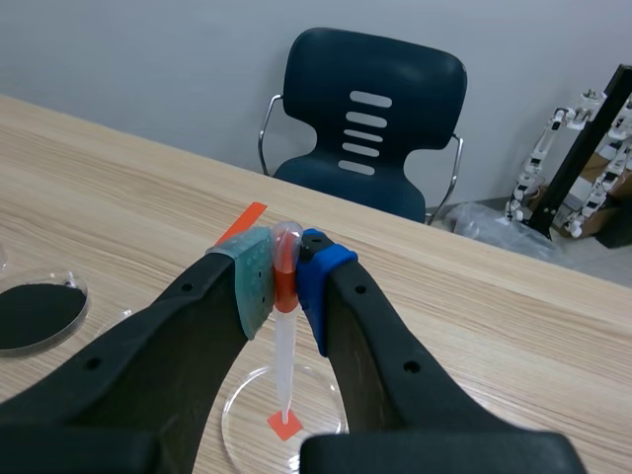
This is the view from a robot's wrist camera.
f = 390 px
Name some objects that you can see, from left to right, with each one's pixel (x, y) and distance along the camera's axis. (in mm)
1. clear petri dish: [39, 310]; 328 mm
2. clear petri dish: [252, 446]; 274 mm
3. orange strip: [254, 210]; 476 mm
4. orange paper square: [286, 431]; 285 mm
5. dark blue chair: [370, 102]; 986 mm
6. clear plastic bag: [474, 221]; 1548 mm
7. cardboard box: [571, 203]; 1626 mm

